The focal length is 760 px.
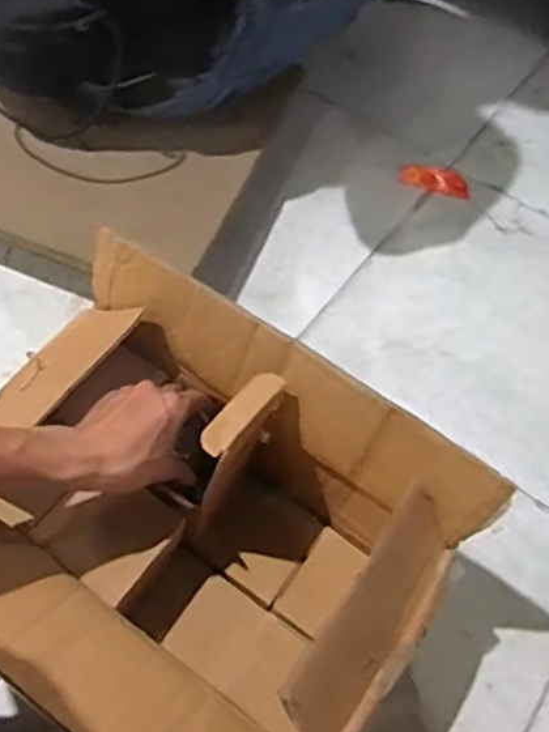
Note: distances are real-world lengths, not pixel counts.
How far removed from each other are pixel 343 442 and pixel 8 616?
28.5 centimetres

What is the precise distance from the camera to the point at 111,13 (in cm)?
76.5

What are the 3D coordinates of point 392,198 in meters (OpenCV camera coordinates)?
(0.147, -0.217, 1.034)

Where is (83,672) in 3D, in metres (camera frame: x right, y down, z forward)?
(-0.129, 0.206, 0.485)

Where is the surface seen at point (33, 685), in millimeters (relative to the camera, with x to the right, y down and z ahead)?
(-155, 205, 459)

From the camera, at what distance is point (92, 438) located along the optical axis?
0.529 m

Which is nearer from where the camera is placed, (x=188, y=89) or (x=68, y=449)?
(x=68, y=449)

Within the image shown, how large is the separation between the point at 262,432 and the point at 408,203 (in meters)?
0.485

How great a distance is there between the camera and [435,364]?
911 millimetres

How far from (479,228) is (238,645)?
0.649 meters

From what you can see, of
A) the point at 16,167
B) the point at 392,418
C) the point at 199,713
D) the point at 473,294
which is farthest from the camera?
the point at 473,294

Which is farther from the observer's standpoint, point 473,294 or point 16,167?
point 473,294

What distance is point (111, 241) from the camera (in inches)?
24.10

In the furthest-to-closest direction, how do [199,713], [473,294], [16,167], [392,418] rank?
[473,294], [16,167], [392,418], [199,713]

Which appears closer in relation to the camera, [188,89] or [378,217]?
[188,89]

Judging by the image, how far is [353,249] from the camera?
3.251ft

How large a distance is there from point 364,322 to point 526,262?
0.235 metres

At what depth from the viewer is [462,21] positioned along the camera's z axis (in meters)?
1.262

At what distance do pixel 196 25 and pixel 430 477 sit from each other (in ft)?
1.733

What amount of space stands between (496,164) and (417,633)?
758 millimetres

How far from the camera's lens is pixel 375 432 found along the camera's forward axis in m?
0.589

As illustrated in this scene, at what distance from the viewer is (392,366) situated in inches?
35.53

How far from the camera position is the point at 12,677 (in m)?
0.460
